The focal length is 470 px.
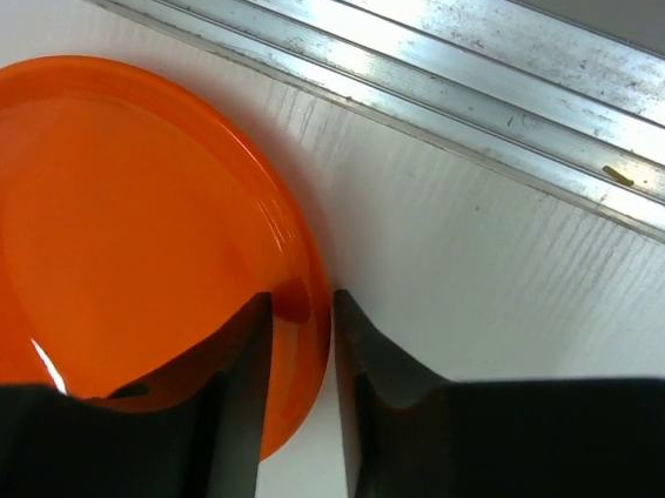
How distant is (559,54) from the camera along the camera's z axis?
0.390 ft

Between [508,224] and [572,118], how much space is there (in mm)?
33

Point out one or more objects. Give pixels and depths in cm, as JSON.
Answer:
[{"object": "white table", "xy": [505, 296], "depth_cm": 14.2}, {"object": "orange plate", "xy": [119, 215], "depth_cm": 15.1}, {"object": "metal rail", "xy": [470, 86], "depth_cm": 12.7}]

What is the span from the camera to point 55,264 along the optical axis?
0.164m

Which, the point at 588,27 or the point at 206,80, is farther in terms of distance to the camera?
the point at 206,80

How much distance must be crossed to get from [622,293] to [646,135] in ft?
0.145

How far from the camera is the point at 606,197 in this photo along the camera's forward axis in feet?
0.425

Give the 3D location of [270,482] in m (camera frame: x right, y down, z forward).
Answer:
(-0.025, 0.095, 0.189)

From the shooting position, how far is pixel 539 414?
3.3 cm

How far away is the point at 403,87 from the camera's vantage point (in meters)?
0.130

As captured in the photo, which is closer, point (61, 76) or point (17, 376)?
point (61, 76)

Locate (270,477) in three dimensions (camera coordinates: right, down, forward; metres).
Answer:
(-0.025, 0.092, 0.188)

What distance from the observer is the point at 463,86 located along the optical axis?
0.128m

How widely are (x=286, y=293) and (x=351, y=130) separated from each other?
0.176 ft

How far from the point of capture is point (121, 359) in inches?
6.83

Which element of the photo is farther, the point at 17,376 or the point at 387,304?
the point at 17,376

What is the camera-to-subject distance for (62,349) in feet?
0.583

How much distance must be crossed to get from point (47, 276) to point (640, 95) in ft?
0.644
